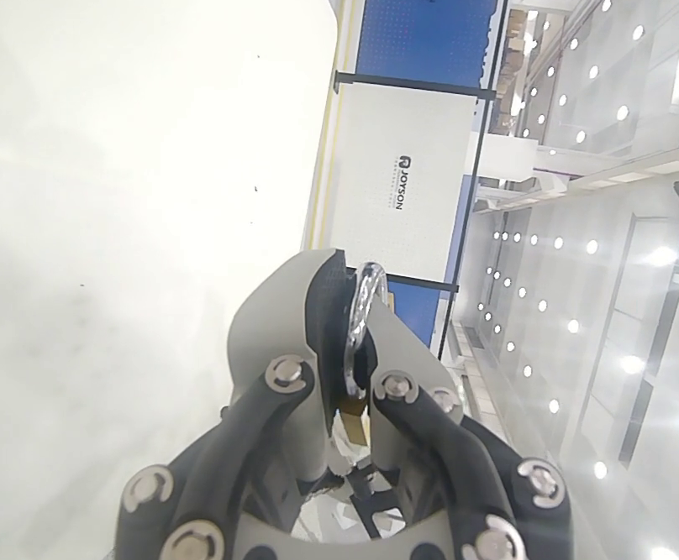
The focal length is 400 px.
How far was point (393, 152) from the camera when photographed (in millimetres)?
3072

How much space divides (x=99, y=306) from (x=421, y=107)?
3.086 m

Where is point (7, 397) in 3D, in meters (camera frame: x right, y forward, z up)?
(-0.174, 0.208, -0.061)

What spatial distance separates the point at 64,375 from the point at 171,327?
0.366 ft

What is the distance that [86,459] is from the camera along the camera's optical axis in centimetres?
27.7

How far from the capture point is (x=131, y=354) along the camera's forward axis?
30.3 cm

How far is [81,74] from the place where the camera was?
0.705 ft

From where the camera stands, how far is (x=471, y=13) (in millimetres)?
2763

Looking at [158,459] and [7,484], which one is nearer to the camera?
[7,484]

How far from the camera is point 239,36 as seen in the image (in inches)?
14.31

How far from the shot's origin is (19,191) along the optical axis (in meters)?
0.195

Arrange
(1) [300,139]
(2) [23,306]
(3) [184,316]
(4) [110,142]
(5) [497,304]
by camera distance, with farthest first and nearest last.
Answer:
1. (5) [497,304]
2. (1) [300,139]
3. (3) [184,316]
4. (4) [110,142]
5. (2) [23,306]

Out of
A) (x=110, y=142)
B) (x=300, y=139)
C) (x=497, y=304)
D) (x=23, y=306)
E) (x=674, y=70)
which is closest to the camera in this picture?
(x=23, y=306)

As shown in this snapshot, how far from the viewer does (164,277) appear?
32.8 centimetres

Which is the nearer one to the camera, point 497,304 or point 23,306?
point 23,306

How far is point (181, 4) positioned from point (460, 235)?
9.717ft

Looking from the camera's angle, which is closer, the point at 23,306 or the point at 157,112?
the point at 23,306

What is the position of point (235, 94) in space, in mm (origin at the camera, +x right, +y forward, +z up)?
(-96, 377, 172)

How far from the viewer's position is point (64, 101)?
209mm

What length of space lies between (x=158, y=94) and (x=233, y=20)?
12.5 cm

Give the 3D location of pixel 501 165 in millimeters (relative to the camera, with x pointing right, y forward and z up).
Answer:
(2411, 5887, 1705)

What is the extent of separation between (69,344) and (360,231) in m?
3.068

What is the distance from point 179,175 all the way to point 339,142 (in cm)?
303.9
